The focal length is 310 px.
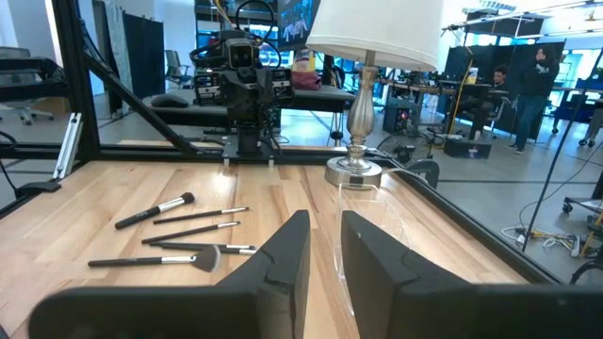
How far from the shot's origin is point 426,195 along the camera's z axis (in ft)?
2.070

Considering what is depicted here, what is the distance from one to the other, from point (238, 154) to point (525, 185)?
3.475 metres

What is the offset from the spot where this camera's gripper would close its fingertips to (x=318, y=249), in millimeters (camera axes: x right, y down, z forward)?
(18, 91, 324)

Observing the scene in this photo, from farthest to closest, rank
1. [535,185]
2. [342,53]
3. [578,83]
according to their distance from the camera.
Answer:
1. [578,83]
2. [535,185]
3. [342,53]

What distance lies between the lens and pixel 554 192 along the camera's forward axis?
294.8 centimetres

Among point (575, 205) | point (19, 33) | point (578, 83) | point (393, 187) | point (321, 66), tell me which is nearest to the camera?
point (393, 187)

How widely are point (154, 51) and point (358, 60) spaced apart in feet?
19.411

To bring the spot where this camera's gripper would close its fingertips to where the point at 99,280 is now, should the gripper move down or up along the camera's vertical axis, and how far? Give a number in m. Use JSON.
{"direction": "down", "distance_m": 0.104}

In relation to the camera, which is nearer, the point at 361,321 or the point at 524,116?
the point at 361,321

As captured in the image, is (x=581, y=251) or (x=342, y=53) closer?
(x=342, y=53)

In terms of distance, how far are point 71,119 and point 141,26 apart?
5.576 meters

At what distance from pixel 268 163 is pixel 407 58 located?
384 mm

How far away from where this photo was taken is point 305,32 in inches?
42.26

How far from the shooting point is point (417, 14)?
0.496 metres

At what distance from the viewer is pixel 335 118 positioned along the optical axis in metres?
1.399

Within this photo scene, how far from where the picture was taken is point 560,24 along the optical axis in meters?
4.174

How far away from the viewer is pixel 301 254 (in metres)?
0.071

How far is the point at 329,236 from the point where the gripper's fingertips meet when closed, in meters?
0.369

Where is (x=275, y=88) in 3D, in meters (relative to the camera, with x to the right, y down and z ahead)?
(-0.046, -0.163, 0.597)

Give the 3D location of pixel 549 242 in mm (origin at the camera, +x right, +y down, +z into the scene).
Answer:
(1787, 505, 2155)

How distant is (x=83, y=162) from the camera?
66.9cm

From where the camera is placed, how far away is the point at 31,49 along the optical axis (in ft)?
13.351

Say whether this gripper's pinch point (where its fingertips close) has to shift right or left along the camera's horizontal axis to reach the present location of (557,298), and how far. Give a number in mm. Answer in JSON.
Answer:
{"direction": "right", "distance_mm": 20}

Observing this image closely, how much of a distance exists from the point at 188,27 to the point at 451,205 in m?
5.674

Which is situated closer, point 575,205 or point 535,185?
point 575,205

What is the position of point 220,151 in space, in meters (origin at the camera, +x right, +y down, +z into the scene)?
(-0.195, -0.050, 0.754)

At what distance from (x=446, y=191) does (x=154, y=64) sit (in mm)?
5297
